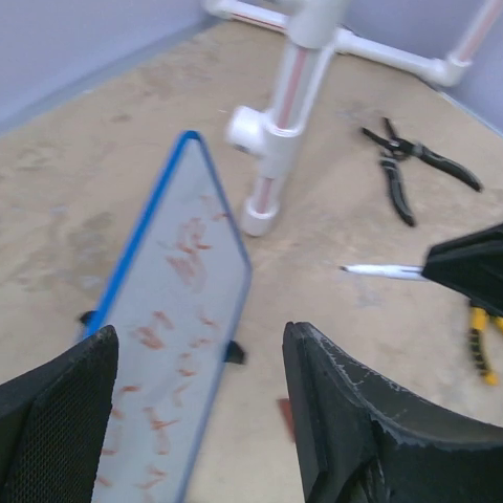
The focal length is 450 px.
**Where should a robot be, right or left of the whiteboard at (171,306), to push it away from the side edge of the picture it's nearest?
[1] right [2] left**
[2]

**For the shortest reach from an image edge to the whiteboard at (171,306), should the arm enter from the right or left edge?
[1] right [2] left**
[2]

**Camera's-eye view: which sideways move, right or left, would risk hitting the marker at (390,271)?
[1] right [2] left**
[1]

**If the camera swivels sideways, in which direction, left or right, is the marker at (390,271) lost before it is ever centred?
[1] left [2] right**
[1]

